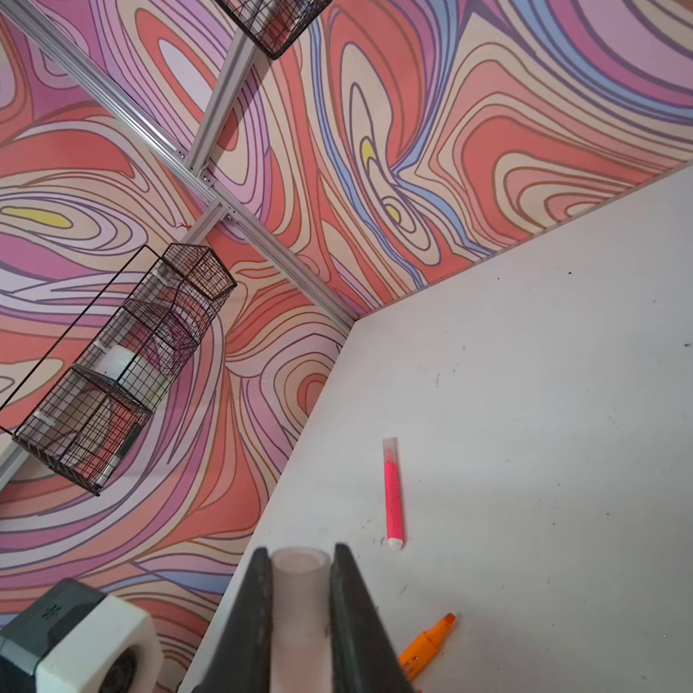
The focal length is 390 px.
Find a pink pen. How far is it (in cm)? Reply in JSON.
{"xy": [397, 537], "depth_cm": 38.7}
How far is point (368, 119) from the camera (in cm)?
56.8
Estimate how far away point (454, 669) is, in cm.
28.6
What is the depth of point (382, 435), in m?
0.53
